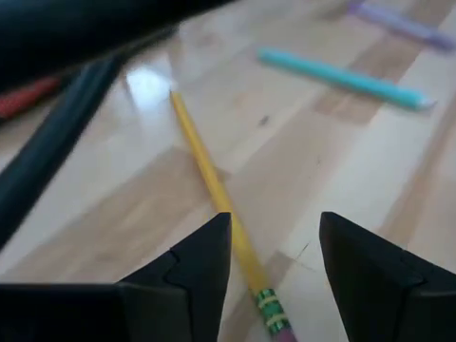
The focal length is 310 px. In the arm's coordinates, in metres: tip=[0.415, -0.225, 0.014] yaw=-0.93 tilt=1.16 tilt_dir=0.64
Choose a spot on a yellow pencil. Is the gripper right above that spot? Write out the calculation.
Yellow pencil: at (268, 303)
Spot straight below the gripper: (275, 261)
Gap right in the image ≈ -0.003 m
Gap up in the image ≈ -0.018 m
Image right, in the arm's axes = (cos(yaw), sin(yaw)) = (cos(-0.93), sin(-0.93)) = (0.598, -0.802)
Image up, in the arm's axes = (-sin(yaw), cos(yaw)) = (0.802, 0.598)
Move = gap right × image right + gap up × image up = -0.003 × (0.598, -0.802) + (-0.018) × (0.802, 0.598) = (-0.016, -0.008) m
Target = tip + move = (0.415, -0.225) + (-0.016, -0.008) = (0.399, -0.233) m
Length of the move = √((-0.016)² + (-0.008)²) = 0.018 m
Lined up (within 0.02 m)? 0.018 < 0.02, so yes
